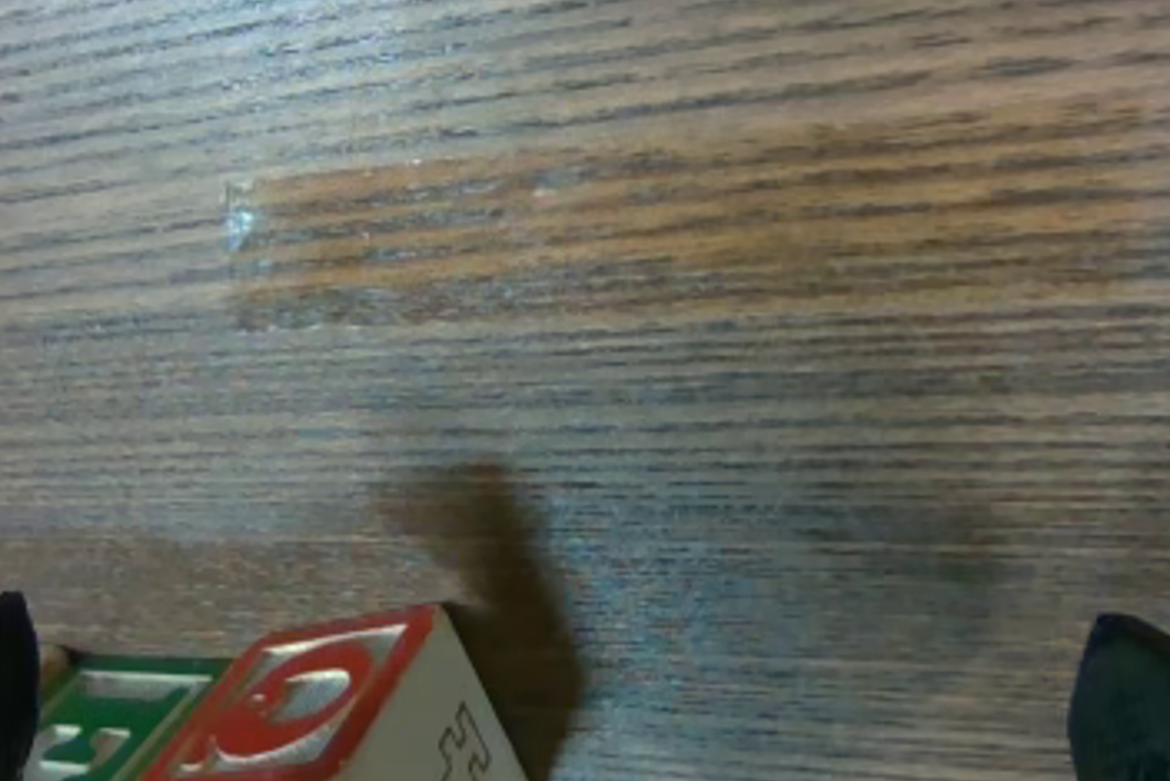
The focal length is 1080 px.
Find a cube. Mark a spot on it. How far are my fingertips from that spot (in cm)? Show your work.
Where the fingertips would meet: at (552, 664), depth ~ 9.5 cm
Cube: at (340, 769), depth ~ 10.5 cm
Ahead = object depth - fingertip depth = 10.5 - 9.5 = 1.0 cm
Right of the fingertips ~ -2.1 cm
Down from the fingertips ~ 1.4 cm
Distance = sqrt(ahead**2 + right**2 + down**2) = sqrt(1.0**2 + (-2.1)**2 + 1.4**2) = 2.7 cm
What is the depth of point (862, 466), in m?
0.107
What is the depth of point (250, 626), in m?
0.139
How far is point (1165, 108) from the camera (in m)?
0.089
